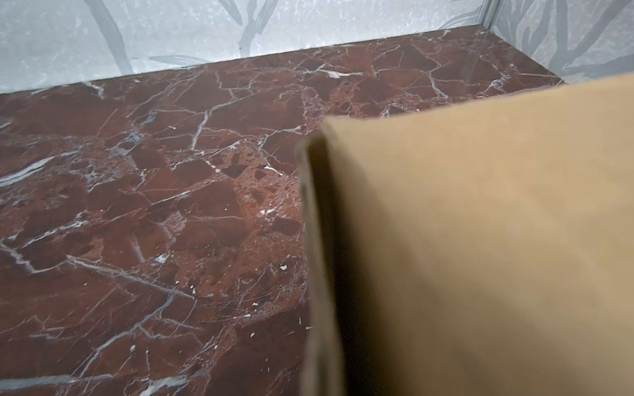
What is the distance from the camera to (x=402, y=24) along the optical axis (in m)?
0.667

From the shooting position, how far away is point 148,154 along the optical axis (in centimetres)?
41.8

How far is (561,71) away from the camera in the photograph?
0.587 meters

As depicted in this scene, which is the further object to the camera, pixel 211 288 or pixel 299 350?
pixel 211 288

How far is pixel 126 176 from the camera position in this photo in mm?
394

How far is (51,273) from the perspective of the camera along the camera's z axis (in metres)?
0.320

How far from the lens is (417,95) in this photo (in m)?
0.504

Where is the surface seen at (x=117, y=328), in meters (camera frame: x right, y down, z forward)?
(-0.173, 0.107, 0.286)

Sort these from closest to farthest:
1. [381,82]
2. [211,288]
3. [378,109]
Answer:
[211,288], [378,109], [381,82]

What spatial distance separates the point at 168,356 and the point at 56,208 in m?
0.222

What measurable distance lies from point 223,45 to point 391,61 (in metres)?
0.323

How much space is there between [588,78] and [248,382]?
76.8 centimetres

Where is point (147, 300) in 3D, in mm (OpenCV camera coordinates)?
(-155, 89, 300)

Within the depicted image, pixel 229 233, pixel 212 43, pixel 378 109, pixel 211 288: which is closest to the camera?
pixel 211 288

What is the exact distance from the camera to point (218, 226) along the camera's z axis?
1.141 ft

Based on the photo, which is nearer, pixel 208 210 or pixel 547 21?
pixel 208 210

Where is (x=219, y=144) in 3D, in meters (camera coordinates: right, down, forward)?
(-0.132, -0.069, 0.429)

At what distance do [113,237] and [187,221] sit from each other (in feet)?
0.239

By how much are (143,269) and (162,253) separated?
0.067ft

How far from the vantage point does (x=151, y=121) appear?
45.9cm

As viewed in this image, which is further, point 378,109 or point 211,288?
point 378,109

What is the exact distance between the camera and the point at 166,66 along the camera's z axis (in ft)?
1.849

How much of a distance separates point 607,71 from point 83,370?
86.5cm
